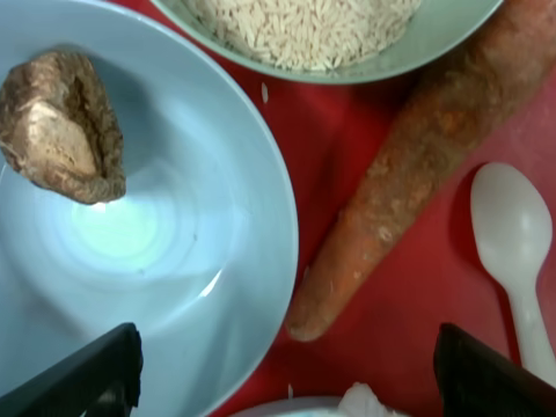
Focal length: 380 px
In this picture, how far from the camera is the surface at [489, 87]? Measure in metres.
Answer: 0.114 m
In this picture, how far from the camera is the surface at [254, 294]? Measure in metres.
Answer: 0.123 m
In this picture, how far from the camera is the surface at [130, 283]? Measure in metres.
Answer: 0.144 m
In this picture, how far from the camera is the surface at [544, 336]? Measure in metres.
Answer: 0.163 m
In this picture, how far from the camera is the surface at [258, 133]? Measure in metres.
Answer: 0.100 m
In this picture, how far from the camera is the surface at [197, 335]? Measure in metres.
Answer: 0.137 m
